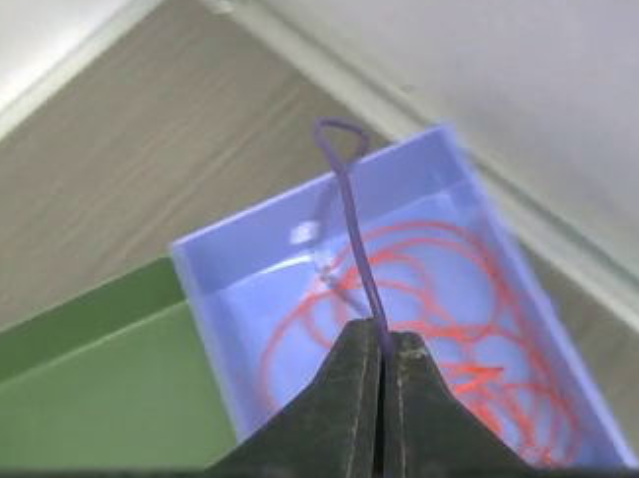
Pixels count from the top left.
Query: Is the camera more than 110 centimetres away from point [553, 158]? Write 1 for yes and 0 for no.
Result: 0
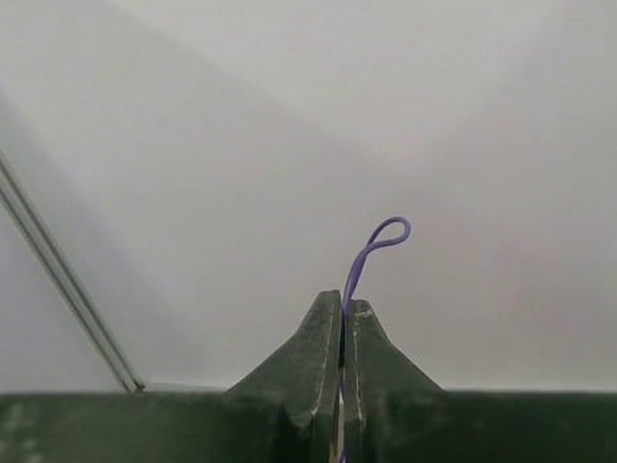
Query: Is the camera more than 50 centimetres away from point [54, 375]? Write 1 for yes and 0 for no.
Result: 1
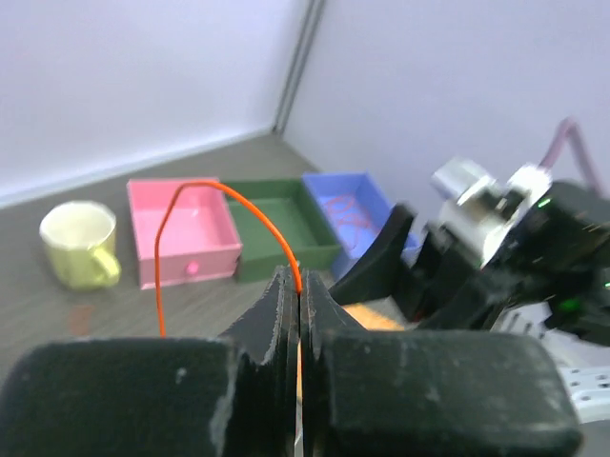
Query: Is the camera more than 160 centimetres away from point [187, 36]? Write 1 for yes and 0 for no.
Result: 0
